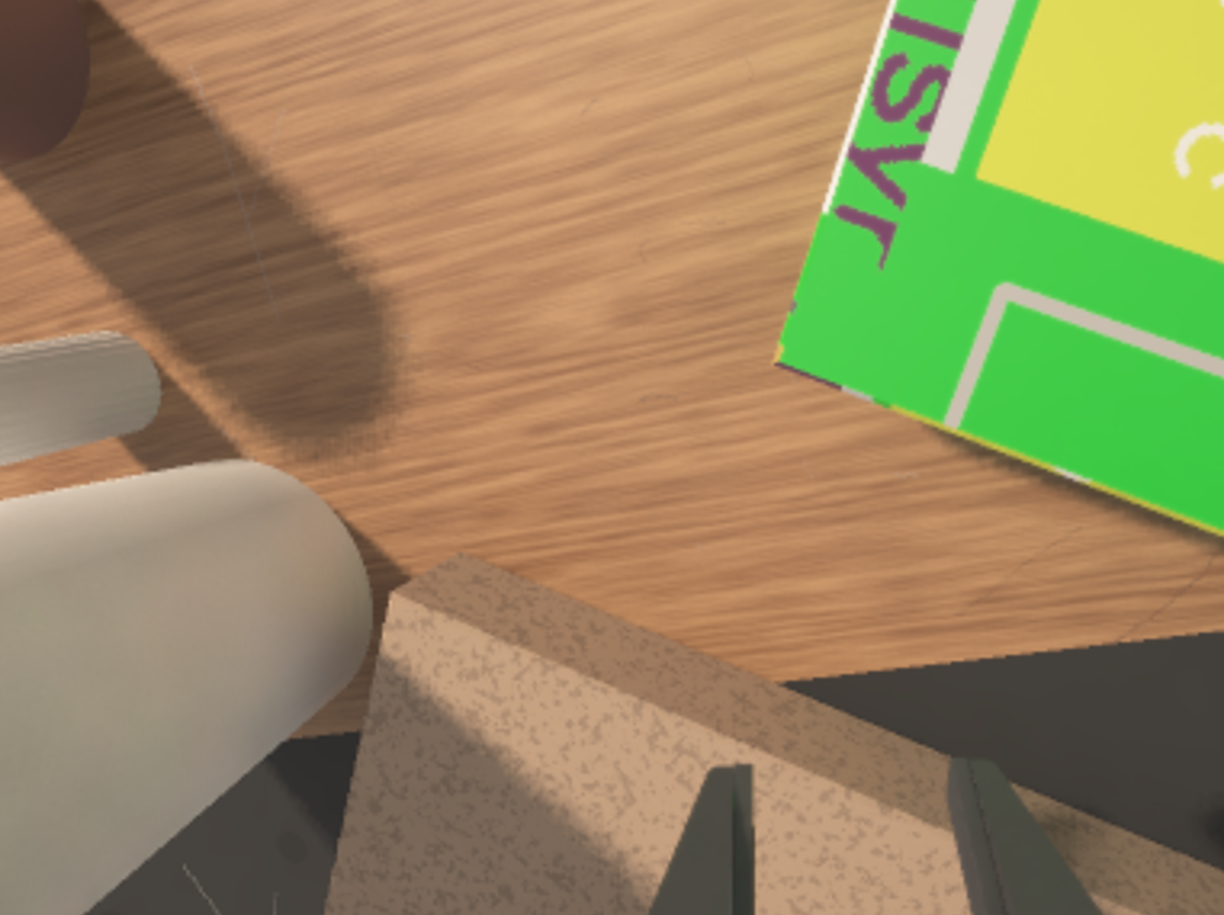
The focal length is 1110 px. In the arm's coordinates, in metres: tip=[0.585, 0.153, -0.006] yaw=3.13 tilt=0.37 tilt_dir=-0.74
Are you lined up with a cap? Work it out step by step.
Cap: at (24, 399)
Spot straight below the gripper: (918, 608)
Offset right in the image: about -0.129 m
Offset up in the image: about 0.032 m
Image right, in the arm's axes = (cos(yaw), sin(yaw)) = (cos(3.13), sin(3.13)) = (-1.000, 0.012)
Image up, in the arm's axes = (-sin(yaw), cos(yaw)) = (-0.012, -1.000)
Move = offset right * image right + offset up * image up = -0.129 * (-1.000, 0.012) + 0.032 * (-0.012, -1.000) = (0.129, -0.034) m
Goal = tip + move = (0.585, 0.153) + (0.129, -0.034) = (0.714, 0.119) m
Distance to move = sqrt(0.129^2 + (-0.034)^2) = 0.133 m
Lined up (within 0.02 m)? 0.133 >= 0.02, so no
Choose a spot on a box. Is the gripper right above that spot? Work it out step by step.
Box: at (586, 801)
Spot straight below the gripper: (918, 608)
Offset right in the image: about -0.045 m
Offset up in the image: about -0.026 m
Image right, in the arm's axes = (cos(yaw), sin(yaw)) = (cos(3.13), sin(3.13)) = (-1.000, 0.012)
Image up, in the arm's axes = (-sin(yaw), cos(yaw)) = (-0.012, -1.000)
Move = offset right * image right + offset up * image up = -0.045 * (-1.000, 0.012) + (-0.026) * (-0.012, -1.000) = (0.045, 0.025) m
Goal = tip + move = (0.585, 0.153) + (0.045, 0.025) = (0.630, 0.178) m
Distance to move = sqrt(0.045^2 + 0.025^2) = 0.051 m
Lined up (within 0.02 m)? 0.051 >= 0.02, so no
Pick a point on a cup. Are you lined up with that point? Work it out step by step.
Cup: at (11, 727)
Spot straight below the gripper: (918, 608)
Offset right in the image: about -0.088 m
Offset up in the image: about 0.005 m, after correcting for the viewing angle (in raw pixels, the point is below the landing spot)
Image right, in the arm's axes = (cos(yaw), sin(yaw)) = (cos(3.13), sin(3.13)) = (-1.000, 0.012)
Image up, in the arm's axes = (-sin(yaw), cos(yaw)) = (-0.012, -1.000)
Move = offset right * image right + offset up * image up = -0.088 * (-1.000, 0.012) + 0.005 * (-0.012, -1.000) = (0.088, -0.006) m
Goal = tip + move = (0.585, 0.153) + (0.088, -0.006) = (0.673, 0.147) m
Distance to move = sqrt(0.088^2 + (-0.006)^2) = 0.088 m
Lined up (within 0.02 m)? 0.088 >= 0.02, so no
